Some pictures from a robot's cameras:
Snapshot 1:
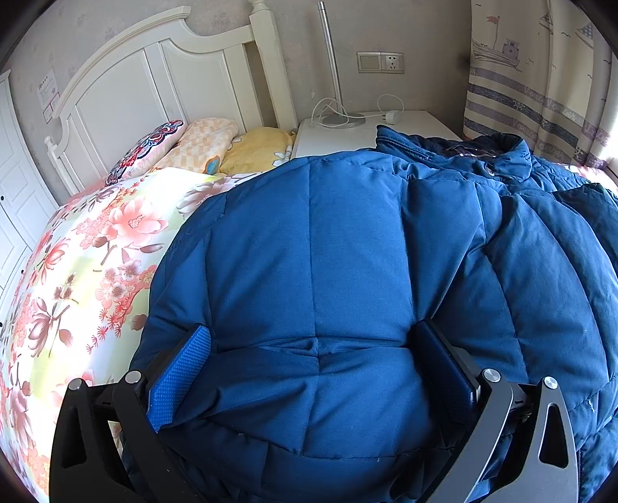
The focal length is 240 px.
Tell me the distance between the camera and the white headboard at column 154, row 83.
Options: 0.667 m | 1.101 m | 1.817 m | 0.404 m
0.667 m

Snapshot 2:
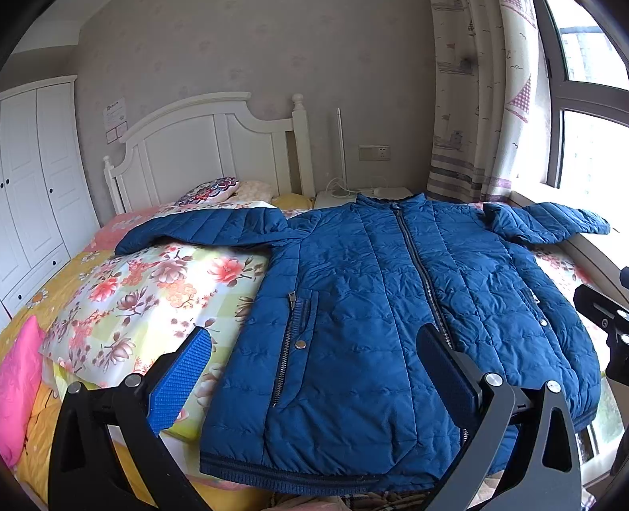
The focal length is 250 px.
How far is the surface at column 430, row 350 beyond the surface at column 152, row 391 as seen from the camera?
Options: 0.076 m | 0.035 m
0.035 m

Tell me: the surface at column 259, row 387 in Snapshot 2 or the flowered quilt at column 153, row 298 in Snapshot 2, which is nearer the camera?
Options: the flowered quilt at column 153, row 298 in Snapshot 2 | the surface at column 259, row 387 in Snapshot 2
the surface at column 259, row 387 in Snapshot 2

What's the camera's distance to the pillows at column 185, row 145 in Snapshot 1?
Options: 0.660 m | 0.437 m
0.660 m

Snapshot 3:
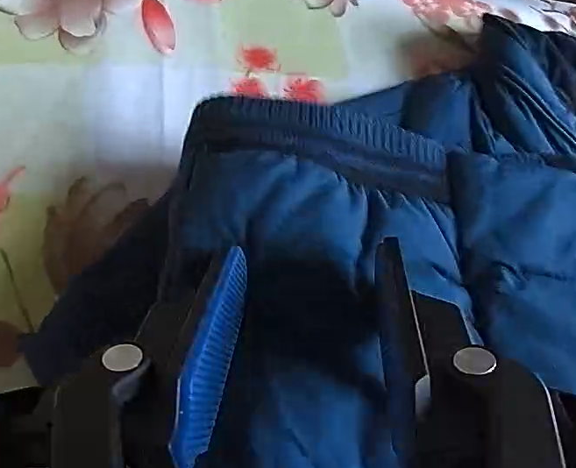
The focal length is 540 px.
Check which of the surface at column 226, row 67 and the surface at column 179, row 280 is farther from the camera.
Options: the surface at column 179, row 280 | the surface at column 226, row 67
the surface at column 226, row 67

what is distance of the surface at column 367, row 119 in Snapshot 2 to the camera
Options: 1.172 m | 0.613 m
1.172 m

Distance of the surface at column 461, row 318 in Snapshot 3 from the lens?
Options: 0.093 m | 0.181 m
0.093 m

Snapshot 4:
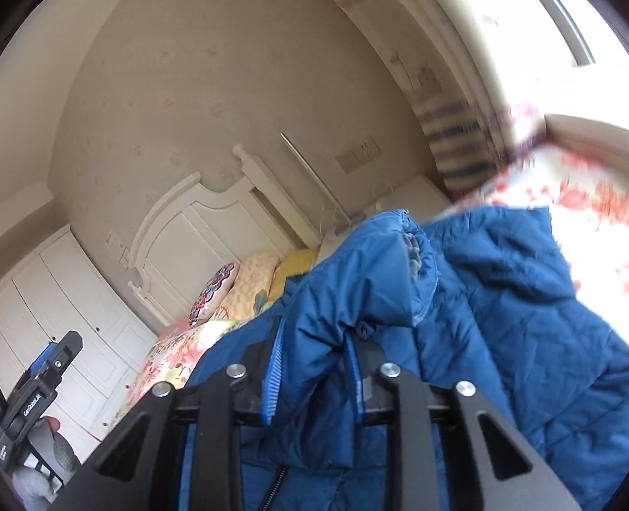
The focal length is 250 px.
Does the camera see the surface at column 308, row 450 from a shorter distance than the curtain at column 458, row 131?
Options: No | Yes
Yes

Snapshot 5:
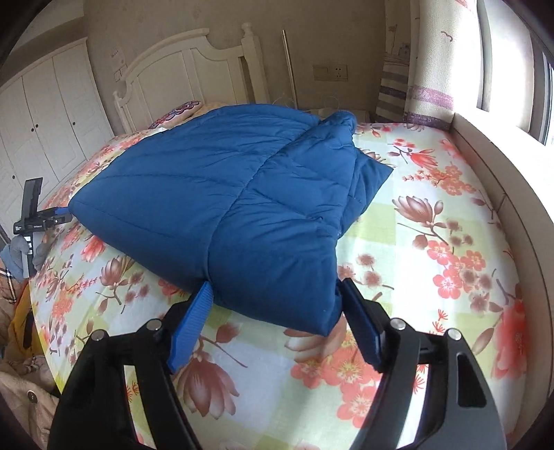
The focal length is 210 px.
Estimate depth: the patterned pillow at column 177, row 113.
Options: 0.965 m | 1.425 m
0.965 m

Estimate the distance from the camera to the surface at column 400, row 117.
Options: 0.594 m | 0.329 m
0.594 m

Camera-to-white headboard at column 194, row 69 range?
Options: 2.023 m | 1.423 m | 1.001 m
1.001 m

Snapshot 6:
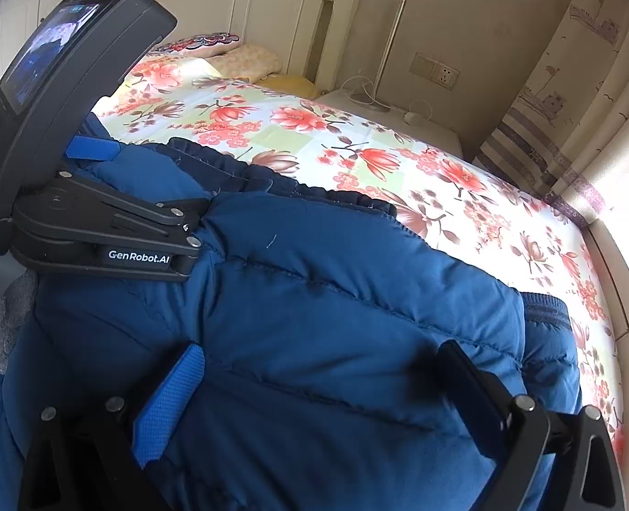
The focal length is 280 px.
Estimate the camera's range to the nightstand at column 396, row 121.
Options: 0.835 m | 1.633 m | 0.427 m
0.835 m

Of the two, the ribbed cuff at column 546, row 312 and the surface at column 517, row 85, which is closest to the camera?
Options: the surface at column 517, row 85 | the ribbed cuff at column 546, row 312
the ribbed cuff at column 546, row 312

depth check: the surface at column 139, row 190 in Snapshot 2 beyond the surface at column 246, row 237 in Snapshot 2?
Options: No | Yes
Yes

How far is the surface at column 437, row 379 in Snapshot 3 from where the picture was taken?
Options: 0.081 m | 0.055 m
0.081 m

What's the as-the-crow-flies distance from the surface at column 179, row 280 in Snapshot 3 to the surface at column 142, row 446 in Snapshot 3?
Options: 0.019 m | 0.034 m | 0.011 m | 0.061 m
0.061 m

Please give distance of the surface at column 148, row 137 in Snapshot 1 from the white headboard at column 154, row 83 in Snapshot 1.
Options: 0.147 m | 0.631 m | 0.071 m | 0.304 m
0.304 m

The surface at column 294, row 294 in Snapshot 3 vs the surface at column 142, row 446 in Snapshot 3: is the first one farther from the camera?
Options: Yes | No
Yes

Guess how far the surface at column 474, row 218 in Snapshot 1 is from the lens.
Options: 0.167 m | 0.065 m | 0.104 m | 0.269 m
0.104 m

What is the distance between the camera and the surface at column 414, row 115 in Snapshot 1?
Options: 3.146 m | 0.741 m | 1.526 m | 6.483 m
0.741 m

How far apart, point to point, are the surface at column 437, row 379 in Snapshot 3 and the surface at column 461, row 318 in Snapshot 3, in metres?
0.017 m

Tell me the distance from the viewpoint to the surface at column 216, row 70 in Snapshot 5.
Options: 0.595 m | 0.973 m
0.973 m

